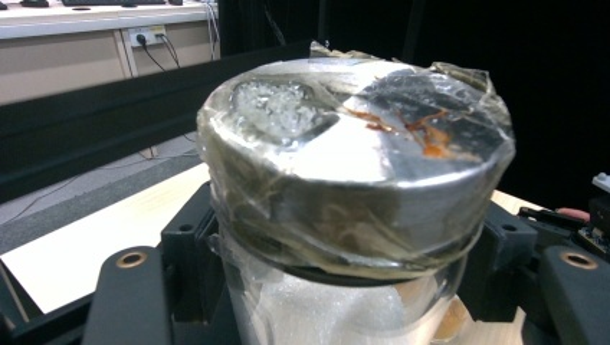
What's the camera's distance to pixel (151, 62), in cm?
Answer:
Roughly 155.1 cm from the viewpoint.
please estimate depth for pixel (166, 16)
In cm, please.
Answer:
147.3 cm from the camera.
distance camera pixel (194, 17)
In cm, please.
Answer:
Pixel (194, 17) sits about 158.7 cm away.
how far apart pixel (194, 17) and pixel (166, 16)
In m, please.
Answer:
About 0.157 m apart.
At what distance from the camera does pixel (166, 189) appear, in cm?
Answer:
About 52.8 cm.
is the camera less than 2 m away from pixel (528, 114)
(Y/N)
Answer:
Y
